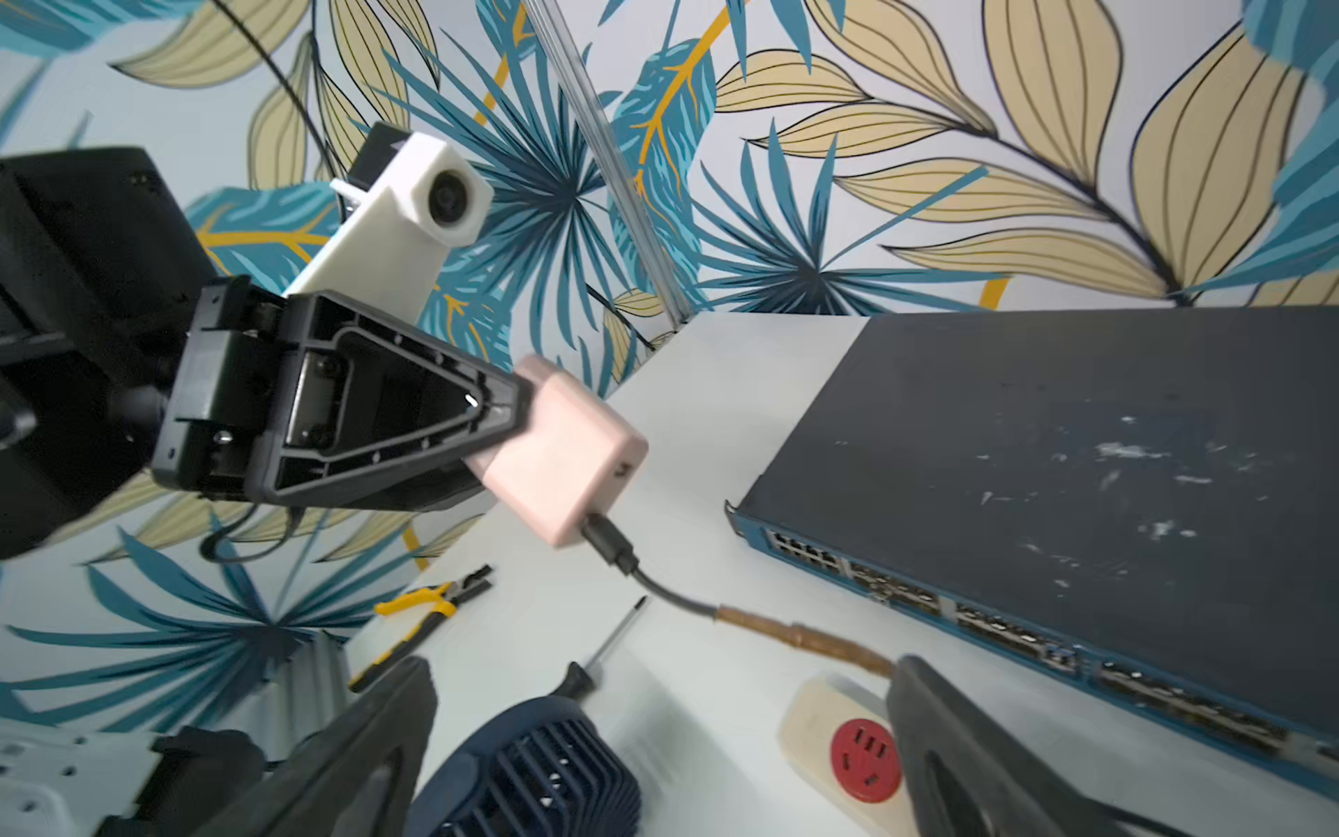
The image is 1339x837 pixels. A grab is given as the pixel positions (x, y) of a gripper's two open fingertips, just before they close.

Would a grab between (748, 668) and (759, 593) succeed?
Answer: Yes

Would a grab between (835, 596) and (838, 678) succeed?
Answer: No

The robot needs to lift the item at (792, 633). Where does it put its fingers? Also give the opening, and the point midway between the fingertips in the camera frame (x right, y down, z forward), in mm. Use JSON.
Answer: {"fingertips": [[746, 655], [761, 603]], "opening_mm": 41, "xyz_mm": [74, 155, 361]}

